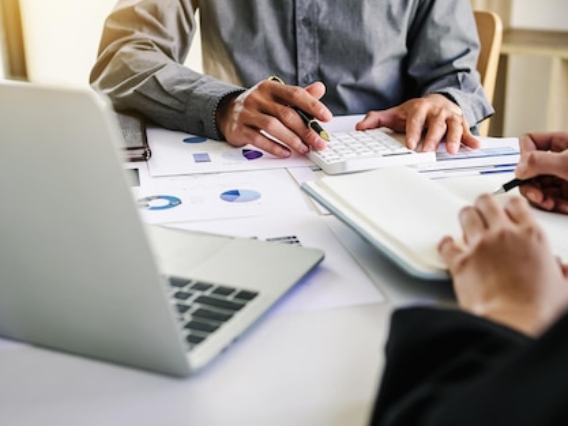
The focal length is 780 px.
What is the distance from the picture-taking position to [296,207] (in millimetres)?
882

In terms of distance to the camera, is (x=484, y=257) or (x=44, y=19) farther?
(x=44, y=19)

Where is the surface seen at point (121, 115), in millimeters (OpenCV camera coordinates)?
(-260, -158, 1270)

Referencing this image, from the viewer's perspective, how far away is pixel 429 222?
2.42ft

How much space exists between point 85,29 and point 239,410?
2754 mm

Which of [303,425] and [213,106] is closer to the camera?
[303,425]

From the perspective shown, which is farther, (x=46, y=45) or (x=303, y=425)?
(x=46, y=45)

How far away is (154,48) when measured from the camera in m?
1.39

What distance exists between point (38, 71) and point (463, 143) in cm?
243

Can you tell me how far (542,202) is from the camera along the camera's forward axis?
2.61ft

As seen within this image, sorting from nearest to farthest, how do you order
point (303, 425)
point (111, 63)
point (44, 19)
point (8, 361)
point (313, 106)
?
point (303, 425), point (8, 361), point (313, 106), point (111, 63), point (44, 19)

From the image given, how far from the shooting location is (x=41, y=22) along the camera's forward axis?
310cm

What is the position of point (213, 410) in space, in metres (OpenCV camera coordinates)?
(-0.05, 0.13, 0.51)

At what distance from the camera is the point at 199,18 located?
154cm

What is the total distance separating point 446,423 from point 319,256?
1.17 ft

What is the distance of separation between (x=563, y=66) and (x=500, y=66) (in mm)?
388

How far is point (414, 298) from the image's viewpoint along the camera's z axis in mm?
658

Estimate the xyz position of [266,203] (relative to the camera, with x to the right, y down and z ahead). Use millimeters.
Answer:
(-20, -11, 897)

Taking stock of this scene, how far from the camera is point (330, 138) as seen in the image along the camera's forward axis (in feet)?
3.66

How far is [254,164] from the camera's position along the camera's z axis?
1058 millimetres

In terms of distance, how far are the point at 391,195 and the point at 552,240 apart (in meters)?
0.18

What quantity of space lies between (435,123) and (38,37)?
240cm

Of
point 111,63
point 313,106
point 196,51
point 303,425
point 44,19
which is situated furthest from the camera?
point 44,19
